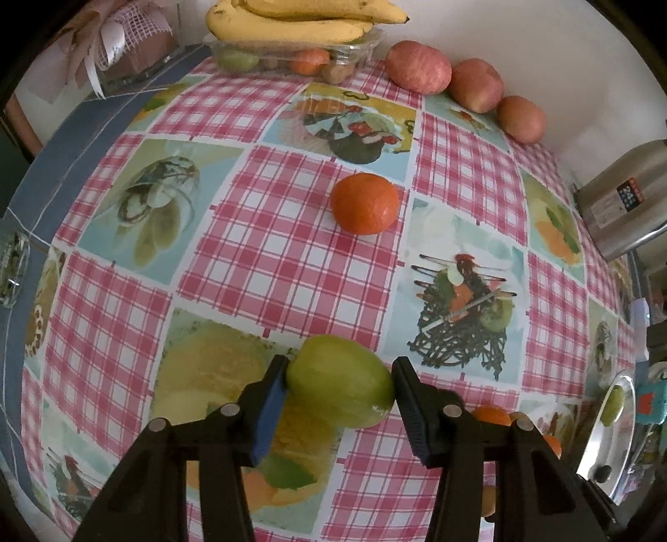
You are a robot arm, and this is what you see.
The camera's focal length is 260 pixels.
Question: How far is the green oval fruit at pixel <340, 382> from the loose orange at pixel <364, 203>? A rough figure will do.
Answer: approximately 0.09 m

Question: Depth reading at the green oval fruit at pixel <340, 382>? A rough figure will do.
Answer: approximately 0.09 m

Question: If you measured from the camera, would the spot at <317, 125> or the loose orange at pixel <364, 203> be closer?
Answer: the loose orange at pixel <364, 203>

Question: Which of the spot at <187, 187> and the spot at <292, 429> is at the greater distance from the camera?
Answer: the spot at <187, 187>

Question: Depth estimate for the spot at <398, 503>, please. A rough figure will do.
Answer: approximately 0.11 m

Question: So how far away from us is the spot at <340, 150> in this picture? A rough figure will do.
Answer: approximately 0.17 m

